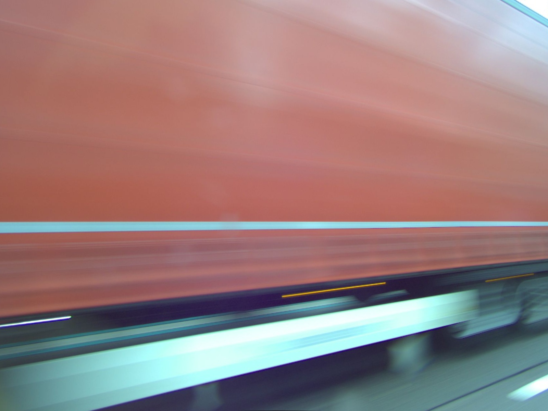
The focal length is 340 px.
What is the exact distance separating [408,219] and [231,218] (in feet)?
5.61

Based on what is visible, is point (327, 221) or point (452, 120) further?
point (452, 120)

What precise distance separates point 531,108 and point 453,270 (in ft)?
7.65

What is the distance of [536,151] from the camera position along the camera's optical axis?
13.8ft

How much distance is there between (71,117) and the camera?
1842 millimetres

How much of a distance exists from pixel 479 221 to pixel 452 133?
958 mm

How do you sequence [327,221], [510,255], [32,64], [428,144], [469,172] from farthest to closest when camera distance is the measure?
1. [510,255]
2. [469,172]
3. [428,144]
4. [327,221]
5. [32,64]

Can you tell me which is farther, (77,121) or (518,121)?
(518,121)

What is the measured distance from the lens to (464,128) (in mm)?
3484

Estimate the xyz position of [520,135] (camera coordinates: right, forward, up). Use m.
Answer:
(3.01, 4.06, 0.82)

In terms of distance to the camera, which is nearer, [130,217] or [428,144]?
[130,217]

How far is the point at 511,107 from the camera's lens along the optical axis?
3.97 metres

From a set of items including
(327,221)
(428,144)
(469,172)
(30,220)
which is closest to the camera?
(30,220)

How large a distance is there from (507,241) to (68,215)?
4308mm

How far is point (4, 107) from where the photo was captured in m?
1.71

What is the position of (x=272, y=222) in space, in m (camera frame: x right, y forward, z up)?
(-0.01, 2.28, -0.11)

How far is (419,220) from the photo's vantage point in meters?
3.10

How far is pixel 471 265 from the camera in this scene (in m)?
3.40

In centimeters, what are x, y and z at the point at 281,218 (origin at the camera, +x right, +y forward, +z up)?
(5, 231, -9)

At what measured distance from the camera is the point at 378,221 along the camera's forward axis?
2831 mm

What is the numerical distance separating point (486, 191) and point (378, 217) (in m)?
1.69

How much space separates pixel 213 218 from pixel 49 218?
2.79 ft

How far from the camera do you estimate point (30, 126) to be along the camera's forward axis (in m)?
1.75
